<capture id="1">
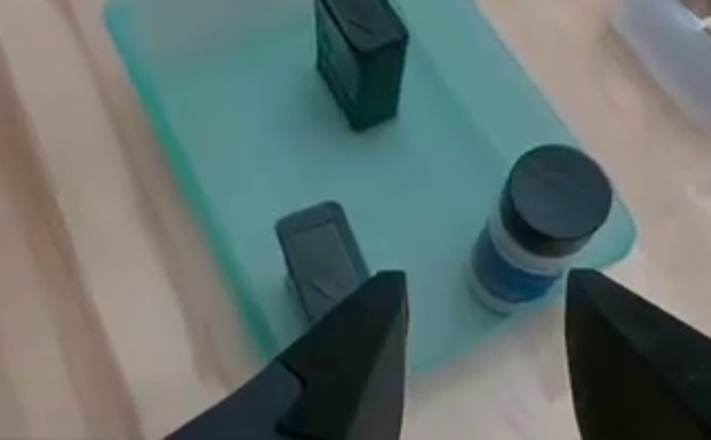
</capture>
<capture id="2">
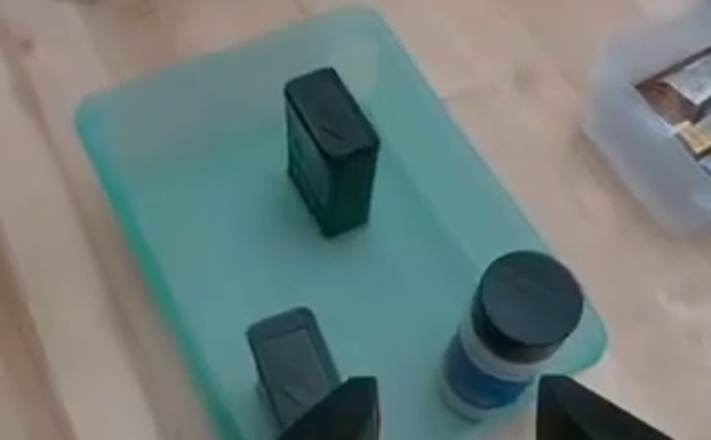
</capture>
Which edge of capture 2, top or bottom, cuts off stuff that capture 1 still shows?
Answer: bottom
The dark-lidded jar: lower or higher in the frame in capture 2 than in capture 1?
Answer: lower
